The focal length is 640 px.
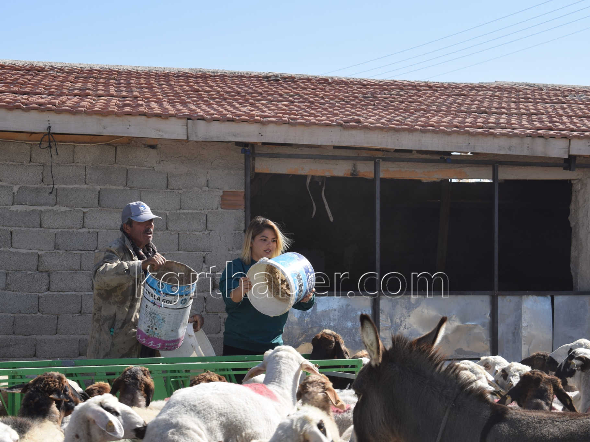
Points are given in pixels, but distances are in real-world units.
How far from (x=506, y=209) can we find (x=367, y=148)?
698 cm

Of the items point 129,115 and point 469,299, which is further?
point 469,299

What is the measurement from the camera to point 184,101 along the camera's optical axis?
26.2ft

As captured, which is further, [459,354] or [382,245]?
[382,245]

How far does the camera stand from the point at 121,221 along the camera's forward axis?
717 centimetres

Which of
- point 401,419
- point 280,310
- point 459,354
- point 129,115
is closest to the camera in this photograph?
point 401,419

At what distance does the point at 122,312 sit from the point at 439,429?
3028 mm

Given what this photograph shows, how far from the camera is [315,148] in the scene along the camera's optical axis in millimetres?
7893

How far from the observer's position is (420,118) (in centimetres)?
823

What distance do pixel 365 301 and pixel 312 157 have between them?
6.08 ft

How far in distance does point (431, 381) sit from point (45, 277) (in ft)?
17.9

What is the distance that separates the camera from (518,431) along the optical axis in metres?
2.40

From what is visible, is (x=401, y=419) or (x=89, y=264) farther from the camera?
(x=89, y=264)

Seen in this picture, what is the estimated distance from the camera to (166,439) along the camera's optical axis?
8.87 feet

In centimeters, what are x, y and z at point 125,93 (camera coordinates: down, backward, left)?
(-162, -808, 215)

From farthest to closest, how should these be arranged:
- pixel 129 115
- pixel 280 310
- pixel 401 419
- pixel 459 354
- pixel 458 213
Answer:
pixel 458 213 → pixel 459 354 → pixel 129 115 → pixel 280 310 → pixel 401 419

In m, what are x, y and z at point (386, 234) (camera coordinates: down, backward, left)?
(0.31, -14.54, -2.07)

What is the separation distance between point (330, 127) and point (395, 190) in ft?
21.2

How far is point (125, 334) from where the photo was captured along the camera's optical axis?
16.0 ft

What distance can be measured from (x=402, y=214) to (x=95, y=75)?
743cm

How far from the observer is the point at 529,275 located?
14.1 metres

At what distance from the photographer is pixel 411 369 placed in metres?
2.73

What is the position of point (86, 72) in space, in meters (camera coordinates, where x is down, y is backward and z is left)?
(-2.42, -10.31, 3.39)
